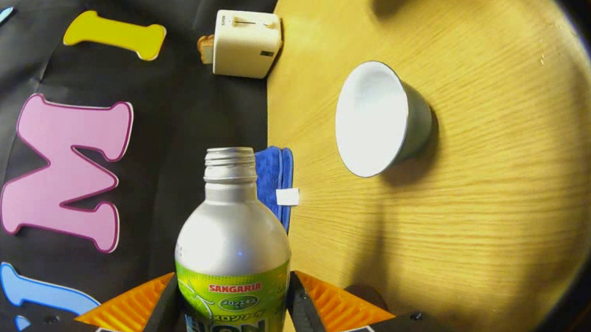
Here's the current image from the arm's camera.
Q: Pixel [190, 232]: more than 9.7 inches from the lens or not? Write 1 for yes and 0 for no.
A: 0
Q: Work out how far pixel [109, 289] is from the camera's viewpoint. Measure in inches. Reply in plain English.
A: 12.8 inches, roughly.
Q: Of pixel [212, 282] and pixel [88, 279], which has the smaller depth? Reply in plain English.
A: It looks like pixel [212, 282] is nearer.
Q: What's the camera depth reading for pixel [339, 318], in inches? Reply in plain English.
A: Its depth is about 3.5 inches.
Q: quick q: pixel [164, 322] under 6 inches from the cam? Write 1 for yes and 0 for no.
A: 1
Q: How much distance lies between pixel [109, 289] and pixel [413, 23], point to point, in inches? Reply in plain English.
A: The distance is about 24.7 inches.
Q: Pixel [413, 23] is how far from the camera, in inches? Reply in plain English.
A: Maybe 6.6 inches.
